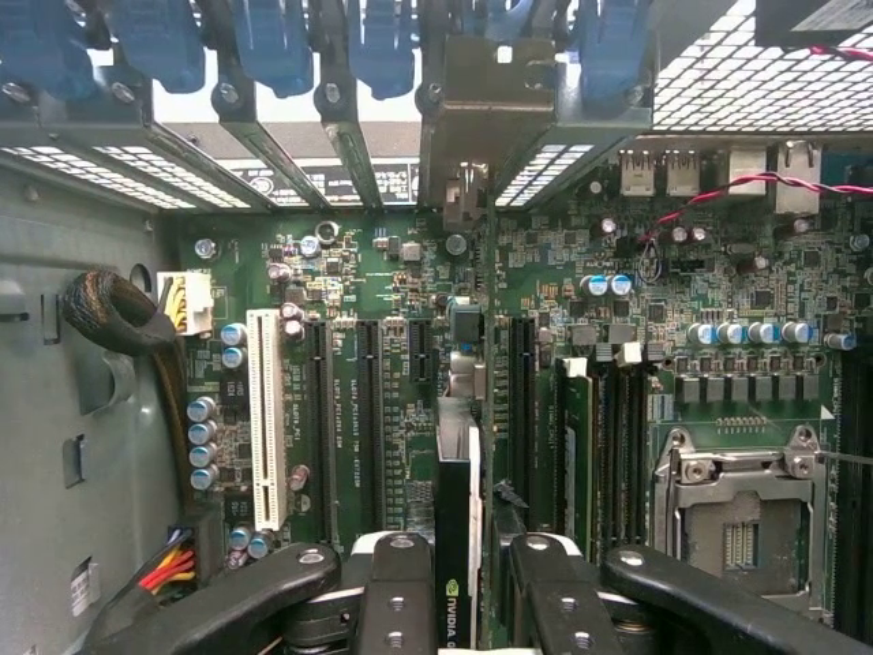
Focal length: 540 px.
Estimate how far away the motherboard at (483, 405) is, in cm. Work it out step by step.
True size ≈ 27.2 cm
Opposite edges: (190, 428), (840, 379)
Size in pixels = √((840 − 190)² + (428 − 379)²) = 652 px
Depth = focal length × true size / size in pixels = 540 × 27.2 / 652 = 22.5 cm
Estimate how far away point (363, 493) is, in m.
0.221
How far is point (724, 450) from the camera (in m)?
0.227
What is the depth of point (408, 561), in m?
0.101
